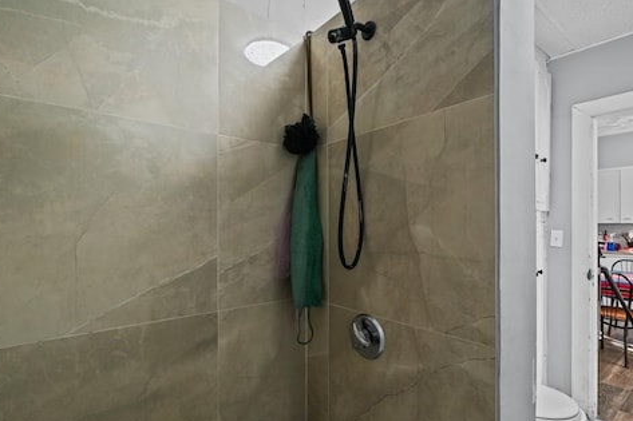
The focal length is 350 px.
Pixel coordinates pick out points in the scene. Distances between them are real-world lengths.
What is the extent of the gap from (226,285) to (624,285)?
418 cm

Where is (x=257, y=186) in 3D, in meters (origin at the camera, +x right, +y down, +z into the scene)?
(-0.20, -0.08, 1.22)

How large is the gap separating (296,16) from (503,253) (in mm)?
1133

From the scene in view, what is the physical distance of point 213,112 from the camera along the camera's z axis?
1.14 metres

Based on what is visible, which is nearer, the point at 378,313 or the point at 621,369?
the point at 378,313

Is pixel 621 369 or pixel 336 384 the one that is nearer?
pixel 336 384

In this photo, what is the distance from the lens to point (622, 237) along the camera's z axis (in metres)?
5.02

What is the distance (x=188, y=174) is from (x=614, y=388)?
355cm

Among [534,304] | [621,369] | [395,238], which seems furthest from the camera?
[621,369]

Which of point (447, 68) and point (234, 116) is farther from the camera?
point (234, 116)

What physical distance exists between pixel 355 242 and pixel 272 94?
598 mm

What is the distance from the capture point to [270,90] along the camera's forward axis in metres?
1.27

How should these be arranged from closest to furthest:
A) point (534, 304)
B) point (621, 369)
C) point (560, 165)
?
point (534, 304), point (560, 165), point (621, 369)

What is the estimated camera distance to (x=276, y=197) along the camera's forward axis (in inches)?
50.0

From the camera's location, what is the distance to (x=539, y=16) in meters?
2.03

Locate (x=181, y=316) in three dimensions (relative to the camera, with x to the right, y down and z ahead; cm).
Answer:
(-41, 32, 105)

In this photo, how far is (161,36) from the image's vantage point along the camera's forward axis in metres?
1.05

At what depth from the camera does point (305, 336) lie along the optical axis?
133 cm

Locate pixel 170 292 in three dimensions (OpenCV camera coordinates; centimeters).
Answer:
(-43, 24, 104)

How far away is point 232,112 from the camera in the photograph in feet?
3.86

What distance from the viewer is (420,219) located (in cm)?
98

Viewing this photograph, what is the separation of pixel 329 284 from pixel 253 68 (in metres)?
0.80

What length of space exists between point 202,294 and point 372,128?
0.75 meters
